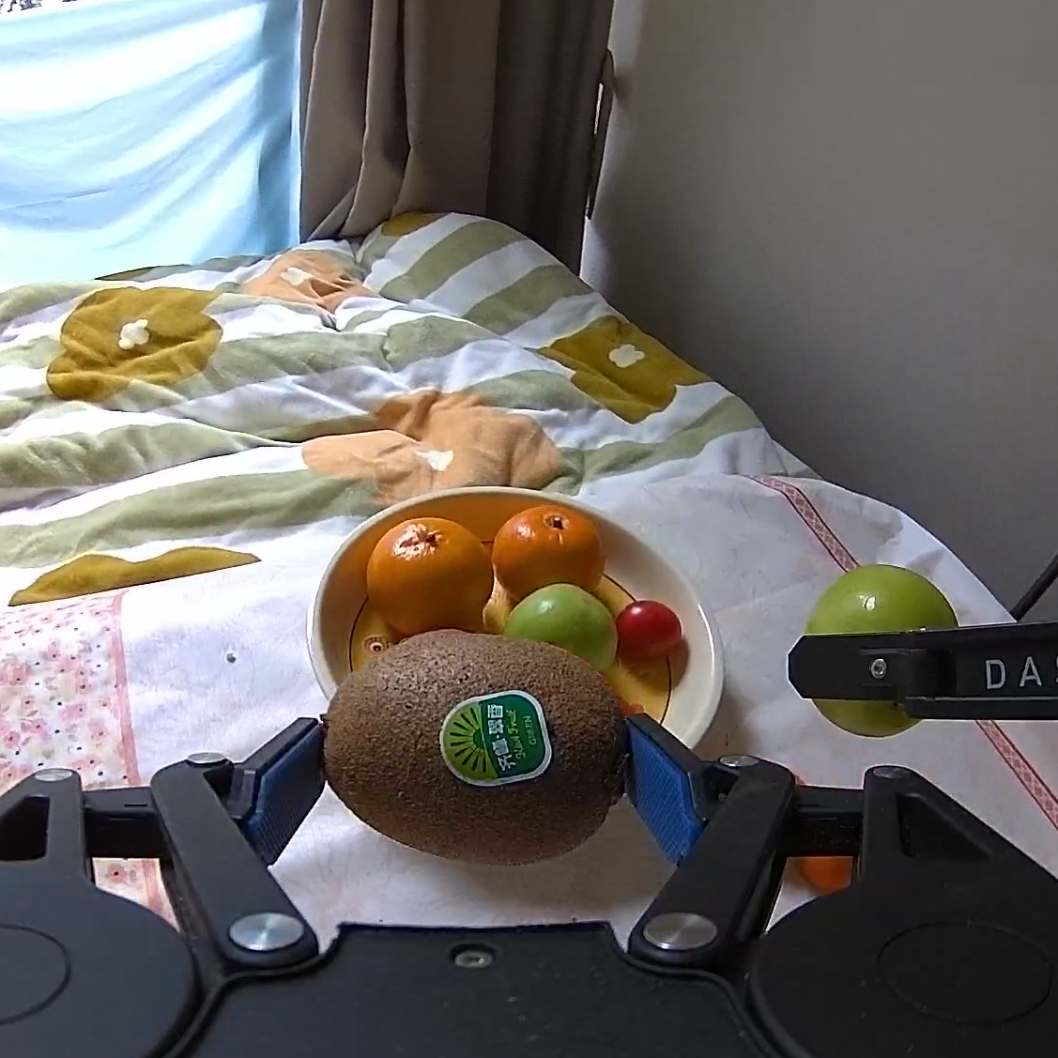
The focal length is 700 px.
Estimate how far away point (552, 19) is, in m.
1.063
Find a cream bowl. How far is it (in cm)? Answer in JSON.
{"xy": [701, 663], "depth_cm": 33.1}
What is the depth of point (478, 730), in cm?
12.8
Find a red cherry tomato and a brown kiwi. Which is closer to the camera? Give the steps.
Red cherry tomato: pixel (650, 630), depth: about 34.1 cm
Brown kiwi: pixel (476, 757), depth: about 12.6 cm
Compare the depths: 12.6 < 34.1
Closer: brown kiwi
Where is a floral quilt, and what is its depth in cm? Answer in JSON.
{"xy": [157, 391], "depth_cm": 78.8}
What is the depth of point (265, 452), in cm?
72.8
